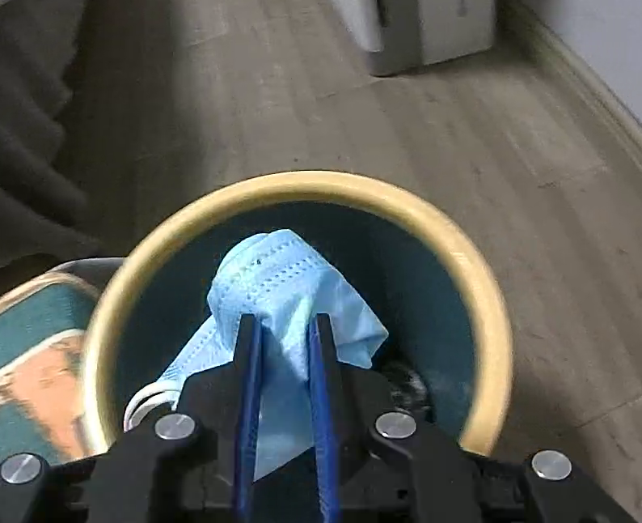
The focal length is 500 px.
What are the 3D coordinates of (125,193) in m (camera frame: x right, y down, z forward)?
(-0.312, -0.105, 0.749)

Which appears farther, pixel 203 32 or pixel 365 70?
pixel 203 32

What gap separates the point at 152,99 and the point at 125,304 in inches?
26.43

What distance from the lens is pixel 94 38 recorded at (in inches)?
42.41

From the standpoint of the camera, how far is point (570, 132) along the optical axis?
65.7cm

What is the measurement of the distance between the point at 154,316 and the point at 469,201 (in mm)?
442

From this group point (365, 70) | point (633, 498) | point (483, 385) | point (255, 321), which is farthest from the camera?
point (365, 70)

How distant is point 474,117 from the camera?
0.706 meters

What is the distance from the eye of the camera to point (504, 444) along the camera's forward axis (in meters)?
0.468

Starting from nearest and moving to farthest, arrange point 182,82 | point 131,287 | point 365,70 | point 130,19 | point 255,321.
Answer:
point 255,321, point 131,287, point 365,70, point 182,82, point 130,19

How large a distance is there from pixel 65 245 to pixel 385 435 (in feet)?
2.081

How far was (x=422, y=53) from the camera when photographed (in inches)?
29.87

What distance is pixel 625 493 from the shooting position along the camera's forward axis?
16.01 inches

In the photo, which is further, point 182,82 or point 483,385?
point 182,82

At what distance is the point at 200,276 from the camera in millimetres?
367

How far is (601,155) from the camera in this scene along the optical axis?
2.055ft

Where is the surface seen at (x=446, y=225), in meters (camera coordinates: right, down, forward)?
(0.078, -0.021, 0.302)

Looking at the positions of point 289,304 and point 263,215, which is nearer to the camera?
point 289,304

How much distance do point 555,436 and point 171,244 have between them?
42.2 centimetres

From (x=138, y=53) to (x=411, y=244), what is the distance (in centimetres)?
91.5

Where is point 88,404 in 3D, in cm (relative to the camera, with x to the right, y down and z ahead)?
(-14.2, 9.2, 27.7)

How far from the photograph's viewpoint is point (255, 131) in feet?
2.521

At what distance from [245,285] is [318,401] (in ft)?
0.161
